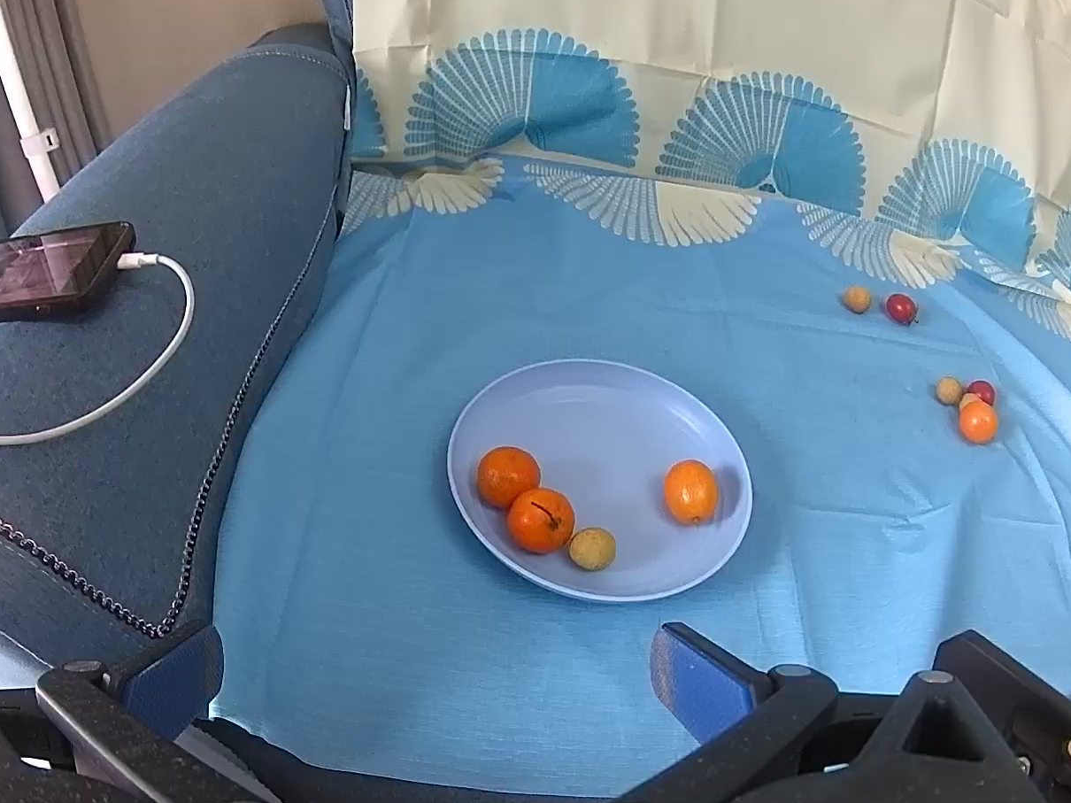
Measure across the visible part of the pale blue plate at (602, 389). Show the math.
Actual size ≈ 19.7 cm
Edges: (449, 439), (748, 522)
Size in the image = √((748 - 449)² + (522 - 439)²) = 310 px
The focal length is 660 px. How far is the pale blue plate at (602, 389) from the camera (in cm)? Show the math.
Depth = focal length · actual size / size in the image = 660 · 19.7 / 310 = 41.9 cm
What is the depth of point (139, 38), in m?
0.773
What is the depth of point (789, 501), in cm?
40.9
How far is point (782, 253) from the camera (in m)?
0.601
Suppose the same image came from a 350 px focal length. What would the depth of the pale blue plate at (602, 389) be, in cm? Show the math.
Depth = focal length · actual size / size in the image = 350 · 19.7 / 310 = 22.2 cm
